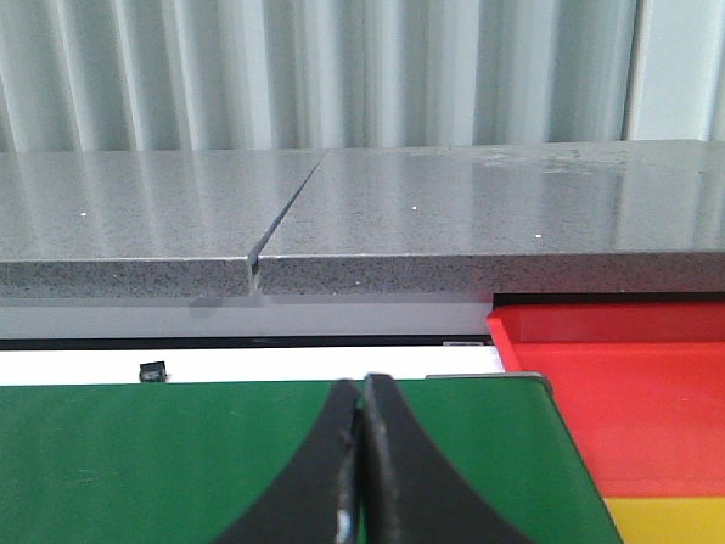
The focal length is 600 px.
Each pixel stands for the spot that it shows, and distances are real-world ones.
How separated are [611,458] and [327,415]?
0.376 m

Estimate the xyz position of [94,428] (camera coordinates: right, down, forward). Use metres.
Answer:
(-0.154, 0.090, 0.348)

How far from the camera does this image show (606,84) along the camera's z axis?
104.5cm

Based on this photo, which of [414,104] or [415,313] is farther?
[414,104]

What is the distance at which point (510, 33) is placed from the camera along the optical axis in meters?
1.038

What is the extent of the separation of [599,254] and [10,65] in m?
1.079

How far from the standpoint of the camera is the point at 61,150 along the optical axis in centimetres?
116.5

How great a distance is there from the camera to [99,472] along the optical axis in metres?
0.313

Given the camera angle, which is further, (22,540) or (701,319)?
(701,319)

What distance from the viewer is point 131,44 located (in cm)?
106.7

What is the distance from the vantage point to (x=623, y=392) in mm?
486

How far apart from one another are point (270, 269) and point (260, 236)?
0.210 ft

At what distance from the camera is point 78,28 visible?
1.065 m

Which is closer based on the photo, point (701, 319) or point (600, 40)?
point (701, 319)

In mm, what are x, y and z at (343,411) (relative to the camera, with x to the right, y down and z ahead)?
(-3, 22, 97)

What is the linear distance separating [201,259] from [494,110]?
2.406 ft

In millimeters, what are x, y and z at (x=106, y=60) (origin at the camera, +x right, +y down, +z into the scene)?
(-468, -387, 1095)

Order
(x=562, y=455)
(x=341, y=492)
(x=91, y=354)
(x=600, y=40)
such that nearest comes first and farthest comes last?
(x=341, y=492)
(x=562, y=455)
(x=91, y=354)
(x=600, y=40)

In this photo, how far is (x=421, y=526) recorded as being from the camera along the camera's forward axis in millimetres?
68

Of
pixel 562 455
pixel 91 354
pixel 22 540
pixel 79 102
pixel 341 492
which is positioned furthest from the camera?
pixel 79 102

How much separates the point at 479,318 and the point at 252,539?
0.515 m

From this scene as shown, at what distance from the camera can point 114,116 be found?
3.722 ft

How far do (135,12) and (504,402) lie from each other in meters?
1.002
